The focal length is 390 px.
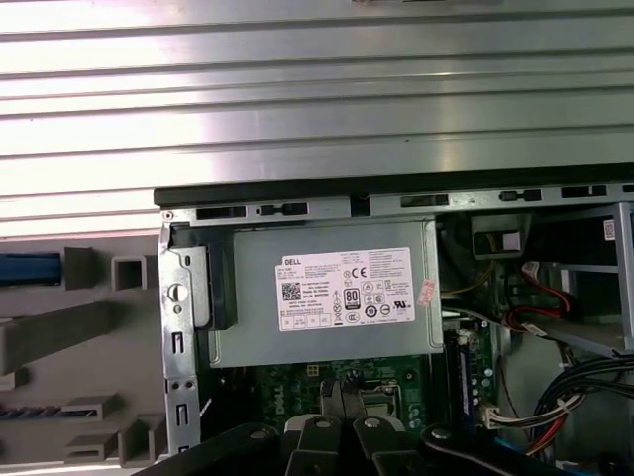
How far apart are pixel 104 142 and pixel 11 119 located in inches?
3.68

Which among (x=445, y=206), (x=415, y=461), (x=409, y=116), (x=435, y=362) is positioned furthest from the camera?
(x=409, y=116)

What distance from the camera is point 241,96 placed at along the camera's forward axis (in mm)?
383

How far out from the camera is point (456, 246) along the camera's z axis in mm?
376

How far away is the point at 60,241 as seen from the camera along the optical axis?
0.37m

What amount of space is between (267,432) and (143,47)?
0.40m

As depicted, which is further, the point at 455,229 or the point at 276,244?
the point at 455,229

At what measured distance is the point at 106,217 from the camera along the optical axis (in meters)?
0.38

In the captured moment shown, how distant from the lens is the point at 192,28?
38.3cm

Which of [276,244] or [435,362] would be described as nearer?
[276,244]

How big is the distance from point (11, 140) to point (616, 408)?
2.111ft

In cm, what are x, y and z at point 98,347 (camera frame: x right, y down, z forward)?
(-20.7, 9.9, 36.7)

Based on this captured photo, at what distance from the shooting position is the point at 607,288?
0.885ft

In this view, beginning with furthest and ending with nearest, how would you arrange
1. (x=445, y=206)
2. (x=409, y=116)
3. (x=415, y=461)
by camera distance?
(x=409, y=116), (x=445, y=206), (x=415, y=461)

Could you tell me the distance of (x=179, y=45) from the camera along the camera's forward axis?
382mm

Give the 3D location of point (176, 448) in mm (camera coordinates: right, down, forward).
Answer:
(-73, 108, 203)

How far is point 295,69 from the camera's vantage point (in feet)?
1.26

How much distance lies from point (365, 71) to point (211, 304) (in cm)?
28.8

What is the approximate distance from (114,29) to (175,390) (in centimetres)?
35.9

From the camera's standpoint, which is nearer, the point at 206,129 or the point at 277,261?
the point at 277,261

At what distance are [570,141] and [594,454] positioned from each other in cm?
30.5

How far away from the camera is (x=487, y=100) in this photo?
0.39 meters

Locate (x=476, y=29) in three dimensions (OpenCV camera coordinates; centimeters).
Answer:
(16.1, -21.5, 39.1)
